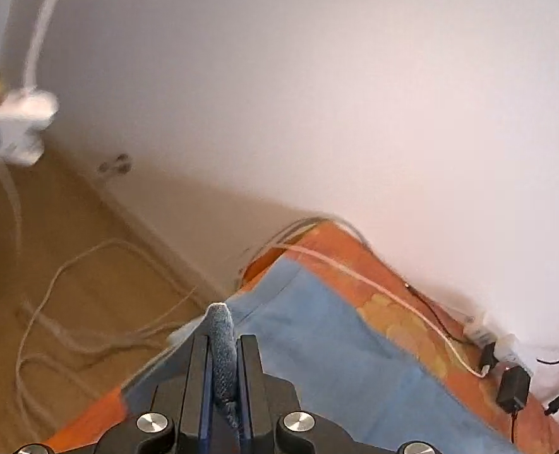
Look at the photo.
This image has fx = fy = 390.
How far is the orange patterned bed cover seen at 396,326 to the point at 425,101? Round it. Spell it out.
Thirty-four centimetres.
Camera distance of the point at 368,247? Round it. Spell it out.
Sixty-seven centimetres.
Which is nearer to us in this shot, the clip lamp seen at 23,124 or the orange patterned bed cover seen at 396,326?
The clip lamp.
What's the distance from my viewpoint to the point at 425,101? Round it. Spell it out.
Fifty-five centimetres.
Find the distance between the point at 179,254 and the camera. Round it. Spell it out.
Eighty-eight centimetres.
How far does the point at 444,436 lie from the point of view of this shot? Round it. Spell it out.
Forty centimetres.
